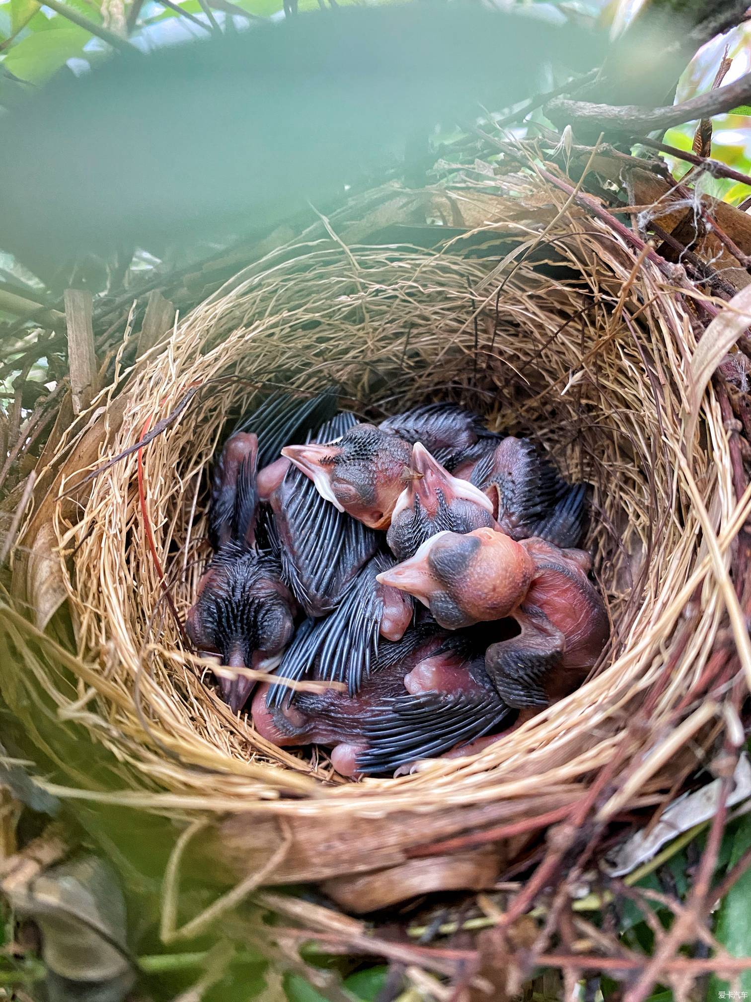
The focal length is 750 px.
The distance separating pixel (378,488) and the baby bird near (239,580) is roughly one inch.
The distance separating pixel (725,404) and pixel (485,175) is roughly two inches.
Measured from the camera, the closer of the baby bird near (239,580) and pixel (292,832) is pixel (292,832).
